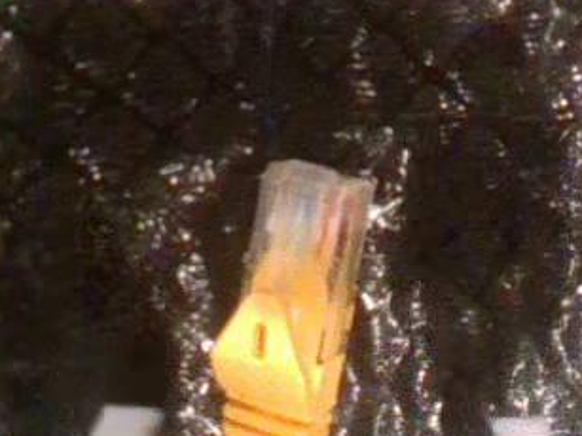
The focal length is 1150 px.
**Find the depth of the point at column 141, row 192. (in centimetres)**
13.1 centimetres.

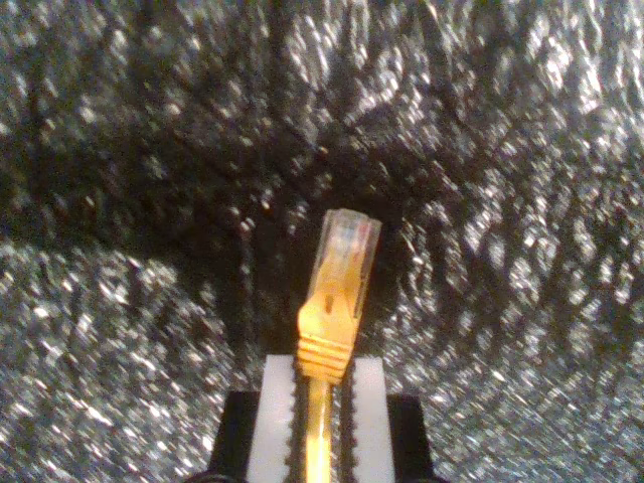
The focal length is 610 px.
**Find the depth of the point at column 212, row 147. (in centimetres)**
12.3 centimetres.

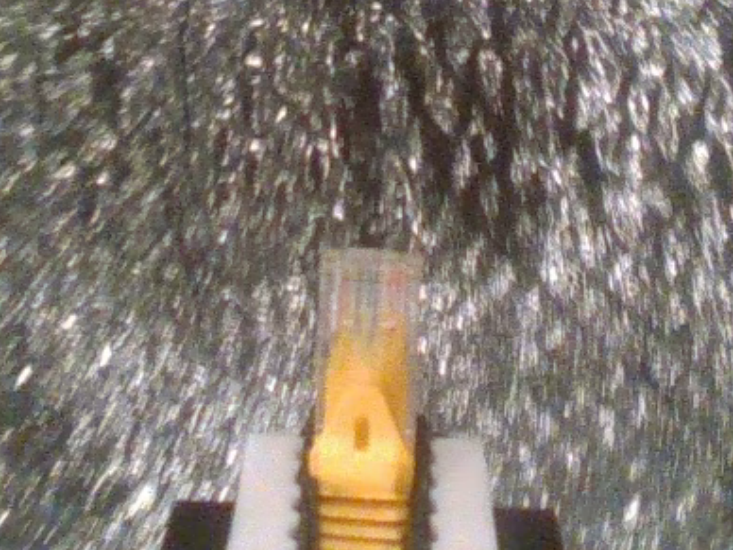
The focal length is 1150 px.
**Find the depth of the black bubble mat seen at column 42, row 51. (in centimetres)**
20.6 centimetres.

